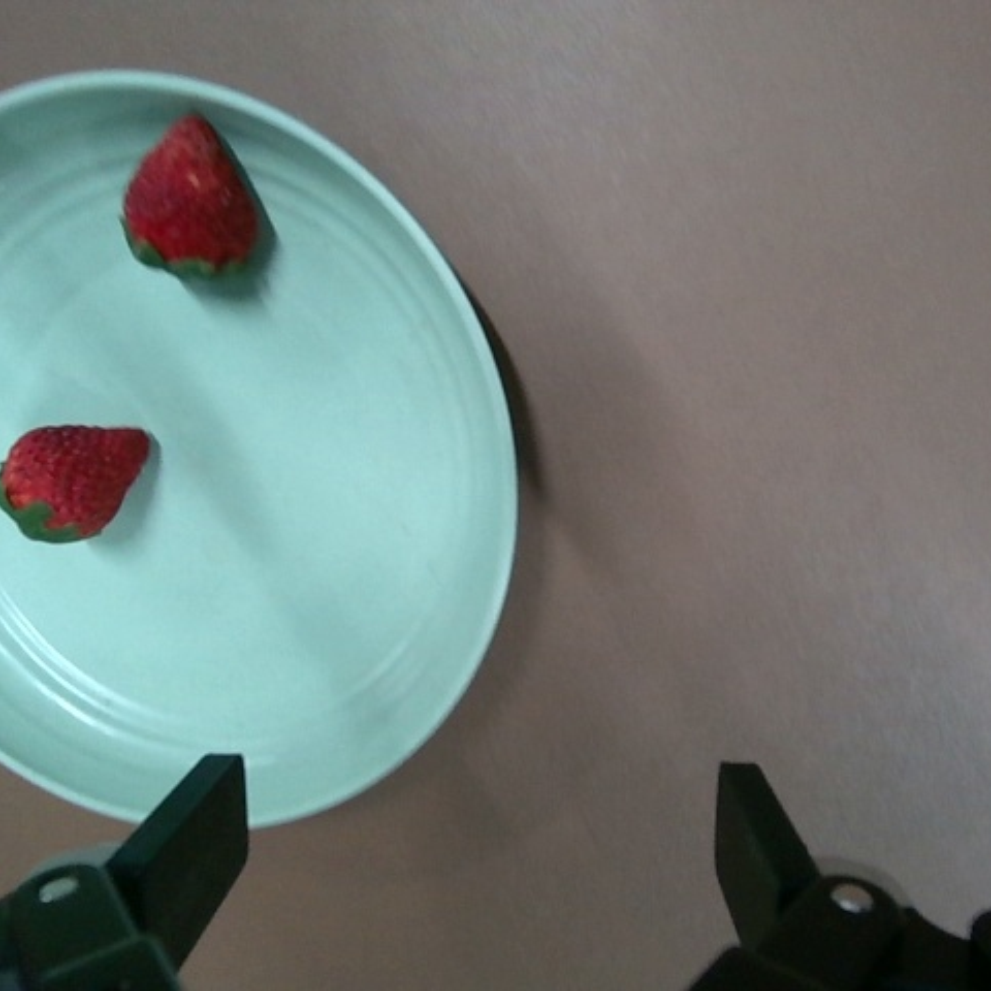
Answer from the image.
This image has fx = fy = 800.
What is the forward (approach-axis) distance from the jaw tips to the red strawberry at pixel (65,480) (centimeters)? 4.8 cm.
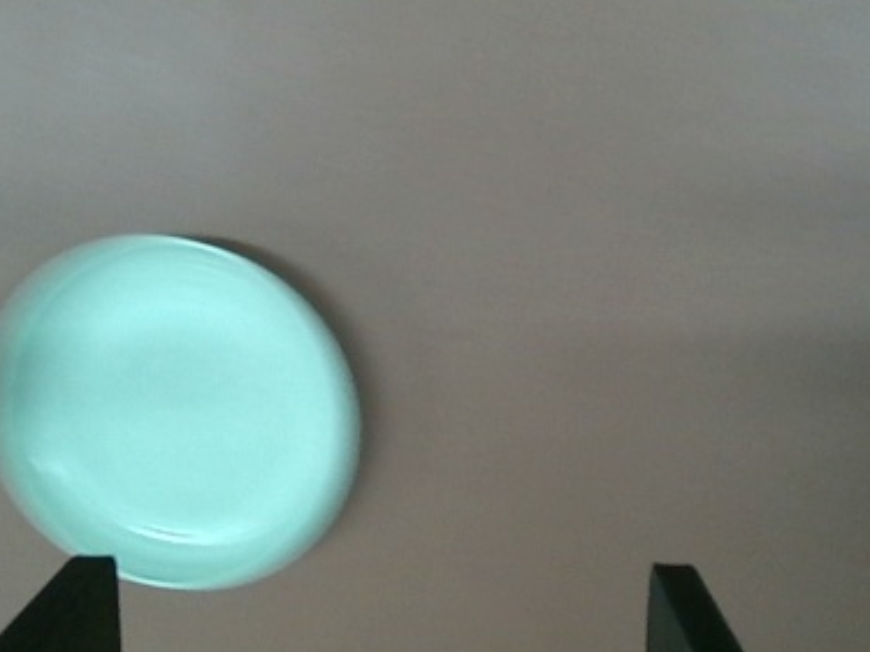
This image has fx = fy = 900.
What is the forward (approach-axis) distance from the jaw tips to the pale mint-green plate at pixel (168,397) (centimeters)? 34.1 cm.
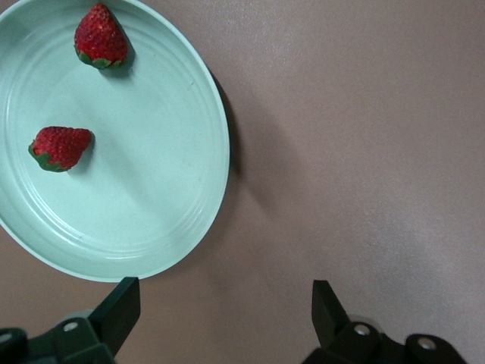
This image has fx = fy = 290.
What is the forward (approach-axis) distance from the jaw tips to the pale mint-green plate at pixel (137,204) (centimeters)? 6.6 cm.
